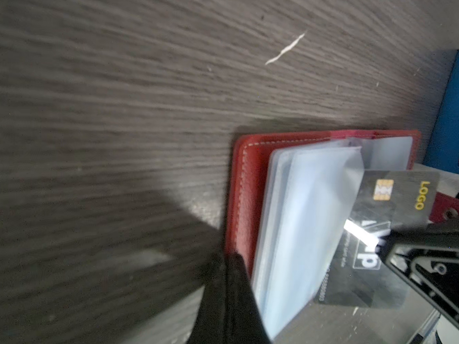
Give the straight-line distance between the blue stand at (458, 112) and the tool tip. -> 9.9 in
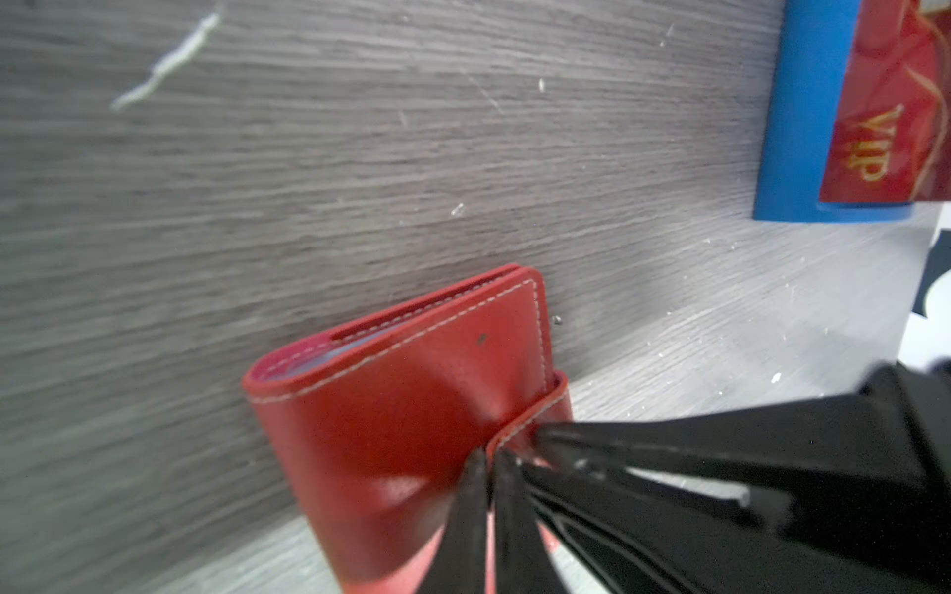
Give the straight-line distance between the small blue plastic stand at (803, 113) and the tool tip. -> 7.8 in
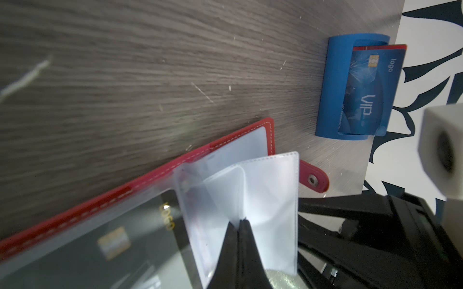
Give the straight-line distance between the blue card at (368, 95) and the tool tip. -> 7.4 in
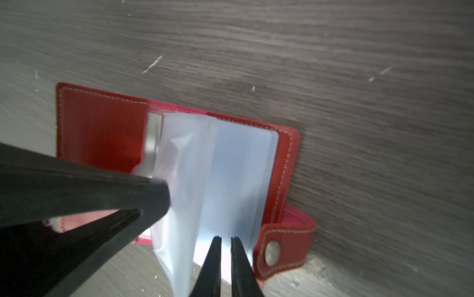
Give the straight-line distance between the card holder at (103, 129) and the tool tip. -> 3.8 in
